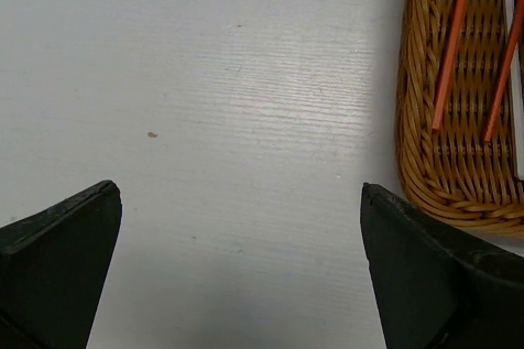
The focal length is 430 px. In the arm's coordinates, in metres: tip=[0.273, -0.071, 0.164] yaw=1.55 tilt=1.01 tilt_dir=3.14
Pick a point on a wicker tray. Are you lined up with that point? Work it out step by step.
Wicker tray: at (418, 41)
Where the gripper would land if it went straight down: (254, 194)
Gap right in the picture ≈ 0.095 m
Gap up in the picture ≈ 0.087 m
Picture right, in the arm's axes = (cos(yaw), sin(yaw)) = (cos(1.55), sin(1.55)) = (0.021, 1.000)
Picture up, in the arm's axes = (-sin(yaw), cos(yaw)) = (-1.000, 0.021)
Move = gap right * picture right + gap up * picture up = 0.095 * (0.021, 1.000) + 0.087 * (-1.000, 0.021) = (-0.085, 0.097) m
Target = tip + move = (0.273, -0.071) + (-0.085, 0.097) = (0.188, 0.026) m
Distance to move = sqrt((-0.085)^2 + 0.097^2) = 0.129 m
Lined up (within 0.02 m)? 0.129 >= 0.02, so no
